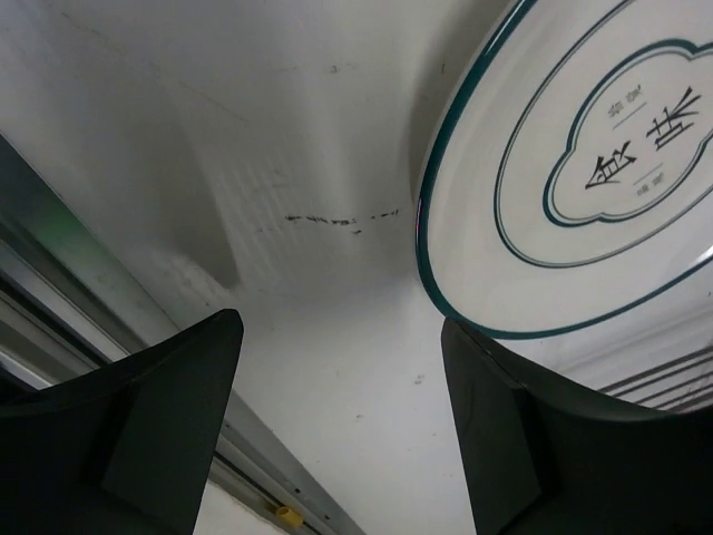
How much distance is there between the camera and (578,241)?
0.187m

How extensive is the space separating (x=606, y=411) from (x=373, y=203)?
0.320ft

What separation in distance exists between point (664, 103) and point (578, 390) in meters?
0.122

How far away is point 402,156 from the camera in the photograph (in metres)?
0.136

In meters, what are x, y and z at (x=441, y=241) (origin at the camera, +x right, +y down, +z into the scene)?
(0.032, -0.011, 0.164)

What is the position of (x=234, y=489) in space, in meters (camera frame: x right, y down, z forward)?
(-0.072, 0.128, 0.255)

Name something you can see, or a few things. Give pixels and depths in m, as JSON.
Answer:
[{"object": "metal rail", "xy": [100, 312], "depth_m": 0.146}, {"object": "rack", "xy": [668, 382], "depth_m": 0.355}]

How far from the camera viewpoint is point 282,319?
172 mm

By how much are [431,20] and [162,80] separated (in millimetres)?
68

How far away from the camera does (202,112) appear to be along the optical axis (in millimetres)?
110

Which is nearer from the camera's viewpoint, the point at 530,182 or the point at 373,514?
the point at 530,182

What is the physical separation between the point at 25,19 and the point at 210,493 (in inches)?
9.09

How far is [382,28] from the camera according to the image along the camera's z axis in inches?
4.25

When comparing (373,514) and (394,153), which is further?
(373,514)

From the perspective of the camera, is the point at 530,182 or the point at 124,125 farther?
the point at 530,182

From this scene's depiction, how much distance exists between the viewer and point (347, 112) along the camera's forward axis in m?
0.121

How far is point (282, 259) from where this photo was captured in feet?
0.495

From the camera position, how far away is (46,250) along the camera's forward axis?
0.124m
